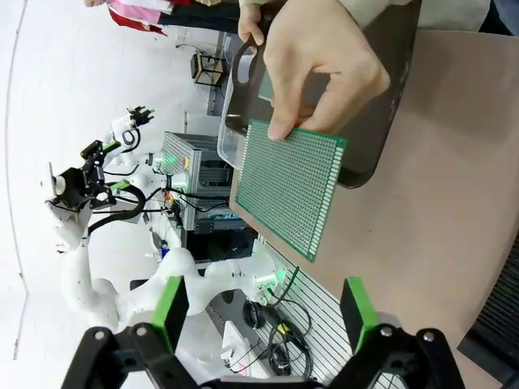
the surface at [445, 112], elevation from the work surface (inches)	0.0
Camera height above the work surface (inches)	18.8
